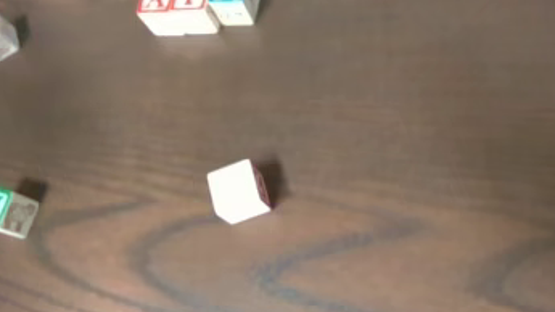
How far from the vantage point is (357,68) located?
1.252ft

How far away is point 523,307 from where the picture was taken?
0.958 ft

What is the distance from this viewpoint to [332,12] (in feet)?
1.333

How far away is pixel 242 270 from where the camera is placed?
34.9cm

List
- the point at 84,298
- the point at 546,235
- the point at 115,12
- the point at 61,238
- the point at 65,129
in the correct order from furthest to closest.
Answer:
1. the point at 115,12
2. the point at 65,129
3. the point at 61,238
4. the point at 84,298
5. the point at 546,235

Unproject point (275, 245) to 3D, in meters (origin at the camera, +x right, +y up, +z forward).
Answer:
(-0.001, -0.060, 0.349)

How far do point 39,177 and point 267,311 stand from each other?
22.5 cm

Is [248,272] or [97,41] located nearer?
[248,272]

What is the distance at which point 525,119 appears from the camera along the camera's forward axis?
33.2cm

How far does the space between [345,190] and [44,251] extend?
0.771 feet

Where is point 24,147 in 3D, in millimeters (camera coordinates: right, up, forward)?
(-213, 7, 445)

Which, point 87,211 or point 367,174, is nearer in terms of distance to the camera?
point 367,174

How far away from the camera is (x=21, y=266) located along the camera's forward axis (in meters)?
0.401

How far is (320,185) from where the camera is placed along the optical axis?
356 millimetres

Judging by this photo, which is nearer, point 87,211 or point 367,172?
point 367,172

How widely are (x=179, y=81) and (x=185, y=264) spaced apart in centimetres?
14.9

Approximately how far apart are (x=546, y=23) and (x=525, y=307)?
19.2 centimetres

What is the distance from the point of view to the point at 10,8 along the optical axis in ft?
1.687

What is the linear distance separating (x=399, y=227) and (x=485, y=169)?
6.5 cm

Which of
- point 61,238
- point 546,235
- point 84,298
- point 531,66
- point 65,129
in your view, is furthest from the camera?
point 65,129

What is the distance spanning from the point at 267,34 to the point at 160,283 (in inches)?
8.11

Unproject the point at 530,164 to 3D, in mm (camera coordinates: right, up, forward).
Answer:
(158, -6, 321)

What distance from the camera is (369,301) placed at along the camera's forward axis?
318 mm
